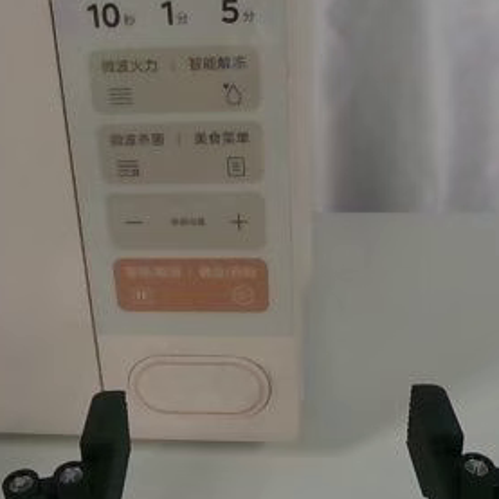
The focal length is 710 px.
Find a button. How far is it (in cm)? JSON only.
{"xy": [197, 382], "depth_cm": 28.7}
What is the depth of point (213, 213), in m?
0.259
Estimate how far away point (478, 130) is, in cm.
58.5
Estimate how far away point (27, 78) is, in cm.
24.9
